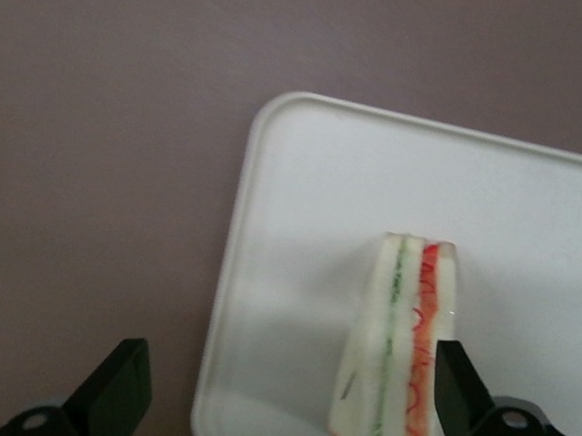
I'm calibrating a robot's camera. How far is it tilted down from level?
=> approximately 80°
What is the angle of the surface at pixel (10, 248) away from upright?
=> approximately 90°
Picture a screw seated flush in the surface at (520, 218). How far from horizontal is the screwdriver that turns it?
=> approximately 90°
